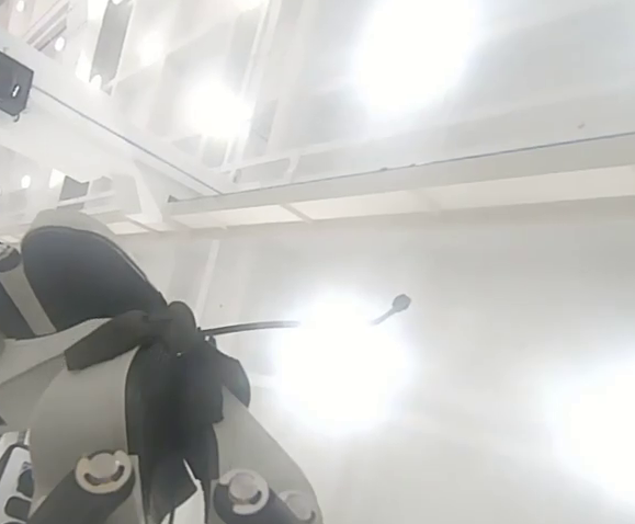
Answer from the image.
- Please tell me the depth of the surface at (479, 4) as seen from the camera. Measure in m. Roughly is fine.
- About 4.6m from the camera.
- What distance is the surface at (467, 397) from the camera at? Measure in m. Roughly is fine.
- Close to 4.1m.
- Camera distance of the surface at (114, 166)? Measure in m. Roughly is fine.
- 5.6m.
